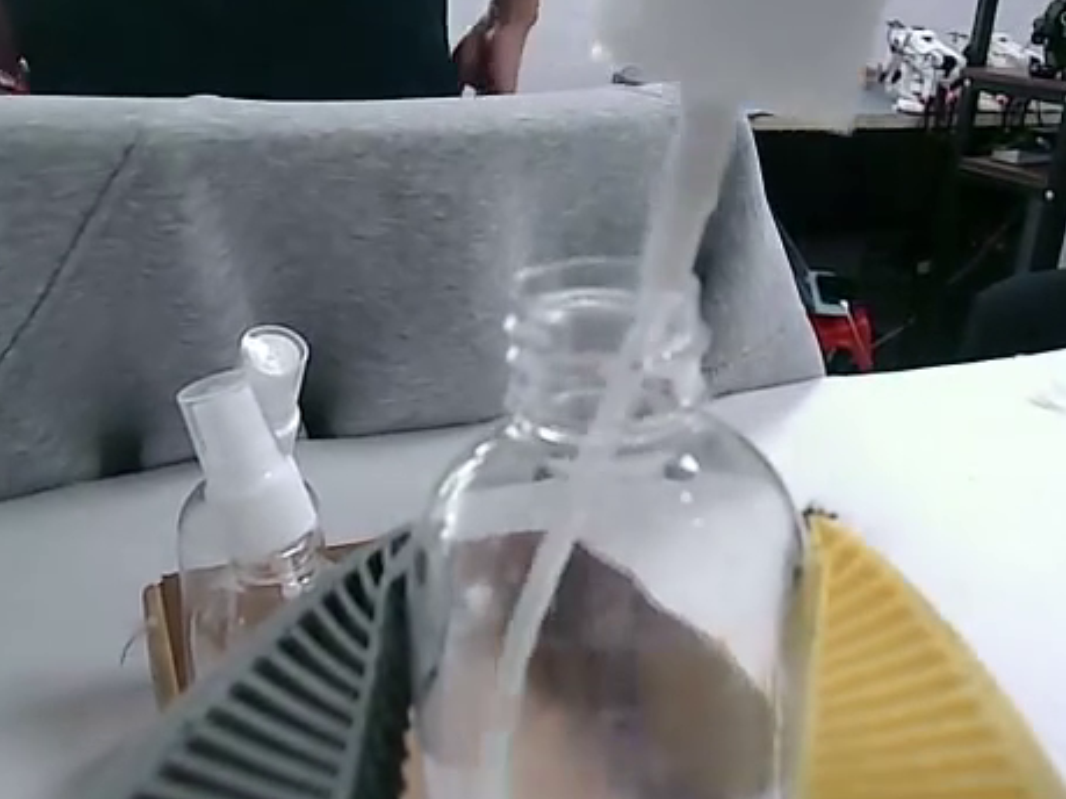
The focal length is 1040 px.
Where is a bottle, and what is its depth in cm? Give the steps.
Location: (653, 739)
Opposite edges: (414, 570), (802, 570)
Apparent size = 802 - 414 = 388 px
Actual size ≈ 4.1 cm
Depth = focal length * actual size / apparent size = 1040 * 4.1 / 388 = 11.0 cm
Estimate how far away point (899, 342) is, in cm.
191.8
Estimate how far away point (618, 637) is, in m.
0.101
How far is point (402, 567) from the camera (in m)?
0.113
